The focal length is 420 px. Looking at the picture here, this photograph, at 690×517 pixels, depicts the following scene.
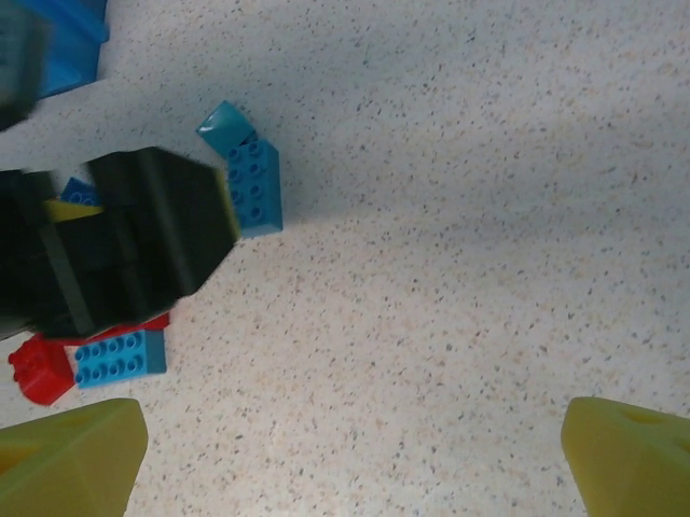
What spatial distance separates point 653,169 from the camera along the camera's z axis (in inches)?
9.00

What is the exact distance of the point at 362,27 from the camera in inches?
12.26

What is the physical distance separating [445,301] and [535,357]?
5.7 centimetres

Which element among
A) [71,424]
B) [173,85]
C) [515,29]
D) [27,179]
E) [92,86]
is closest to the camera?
[71,424]

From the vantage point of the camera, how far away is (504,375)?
0.232m

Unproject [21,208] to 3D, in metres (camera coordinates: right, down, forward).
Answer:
(-0.109, -0.018, 0.140)

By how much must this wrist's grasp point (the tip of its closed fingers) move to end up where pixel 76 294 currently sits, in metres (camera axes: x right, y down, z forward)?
(-0.094, -0.024, 0.051)

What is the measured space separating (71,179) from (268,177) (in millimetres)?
182

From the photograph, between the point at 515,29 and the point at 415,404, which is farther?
the point at 515,29

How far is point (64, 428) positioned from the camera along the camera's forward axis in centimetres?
7.6

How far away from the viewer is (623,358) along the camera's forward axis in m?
0.215

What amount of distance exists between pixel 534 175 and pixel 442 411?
0.148m

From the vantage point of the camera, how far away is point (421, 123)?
28.0cm

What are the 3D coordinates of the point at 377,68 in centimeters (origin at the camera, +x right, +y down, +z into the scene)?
(2.2, -13.9, 30.0)

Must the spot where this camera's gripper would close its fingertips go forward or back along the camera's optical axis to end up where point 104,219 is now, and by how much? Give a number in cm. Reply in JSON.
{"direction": "forward", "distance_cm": 5.9}

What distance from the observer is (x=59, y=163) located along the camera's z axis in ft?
1.285

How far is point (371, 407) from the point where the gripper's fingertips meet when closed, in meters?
0.167

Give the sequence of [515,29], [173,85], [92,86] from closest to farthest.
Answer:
[515,29] → [173,85] → [92,86]

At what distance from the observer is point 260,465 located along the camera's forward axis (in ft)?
0.874

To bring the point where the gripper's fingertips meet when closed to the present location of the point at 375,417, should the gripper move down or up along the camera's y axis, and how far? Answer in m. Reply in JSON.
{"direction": "down", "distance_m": 0.057}

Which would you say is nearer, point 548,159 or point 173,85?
point 548,159

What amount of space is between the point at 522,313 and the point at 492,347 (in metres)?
0.025

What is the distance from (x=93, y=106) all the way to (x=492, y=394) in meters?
0.420

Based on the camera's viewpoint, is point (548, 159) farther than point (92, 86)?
No

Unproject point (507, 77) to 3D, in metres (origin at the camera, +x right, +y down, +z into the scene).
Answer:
(0.102, -0.119, 0.267)

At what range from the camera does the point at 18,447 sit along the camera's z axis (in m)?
0.070

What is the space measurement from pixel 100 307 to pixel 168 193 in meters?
0.049
